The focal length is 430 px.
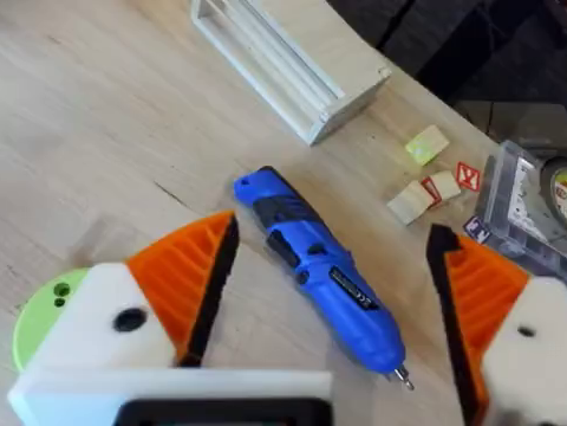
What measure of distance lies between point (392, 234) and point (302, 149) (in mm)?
126

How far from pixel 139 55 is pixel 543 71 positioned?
2.410 meters

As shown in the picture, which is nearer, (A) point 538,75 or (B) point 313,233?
(B) point 313,233

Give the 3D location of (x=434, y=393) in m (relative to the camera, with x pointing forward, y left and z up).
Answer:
(0.380, -0.135, -0.162)

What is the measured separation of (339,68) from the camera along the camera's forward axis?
42.5 cm

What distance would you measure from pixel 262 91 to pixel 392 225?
0.628 feet

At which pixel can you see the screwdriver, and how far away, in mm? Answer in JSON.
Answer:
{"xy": [319, 271], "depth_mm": 349}

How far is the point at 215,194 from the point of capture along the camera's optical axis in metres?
0.391

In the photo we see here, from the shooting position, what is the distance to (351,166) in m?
0.449

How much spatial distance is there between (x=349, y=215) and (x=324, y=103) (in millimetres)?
112

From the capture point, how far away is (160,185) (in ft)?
1.244

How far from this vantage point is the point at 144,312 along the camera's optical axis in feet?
0.421

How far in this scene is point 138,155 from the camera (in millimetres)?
384

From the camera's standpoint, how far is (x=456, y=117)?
1.735 feet

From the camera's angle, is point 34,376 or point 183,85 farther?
point 183,85

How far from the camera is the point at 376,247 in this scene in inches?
16.51

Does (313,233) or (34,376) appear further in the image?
(313,233)

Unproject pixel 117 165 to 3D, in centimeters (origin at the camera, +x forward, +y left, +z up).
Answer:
(37.5, 13.7, 4.0)
